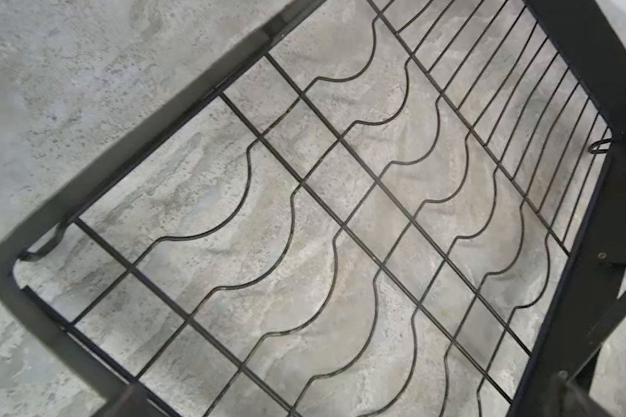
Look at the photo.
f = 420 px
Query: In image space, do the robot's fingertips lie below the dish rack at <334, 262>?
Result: Yes.
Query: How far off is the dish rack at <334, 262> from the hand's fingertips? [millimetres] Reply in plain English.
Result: Around 171 millimetres to the dish rack at <334, 262>.
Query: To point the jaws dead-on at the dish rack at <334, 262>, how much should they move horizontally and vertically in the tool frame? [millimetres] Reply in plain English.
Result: You'd move 12 millimetres left and 84 millimetres down.
